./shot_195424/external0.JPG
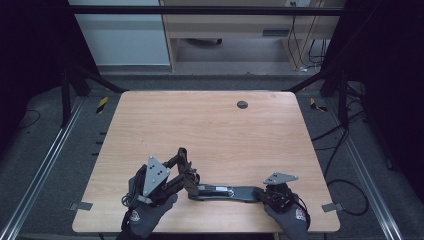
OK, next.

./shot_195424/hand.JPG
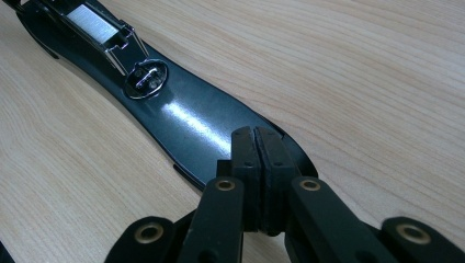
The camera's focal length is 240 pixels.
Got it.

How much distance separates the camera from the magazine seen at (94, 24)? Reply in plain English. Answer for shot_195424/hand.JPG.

The depth is 124 millimeters.

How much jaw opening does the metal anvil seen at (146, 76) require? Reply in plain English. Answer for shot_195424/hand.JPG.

Around 22 millimeters across.

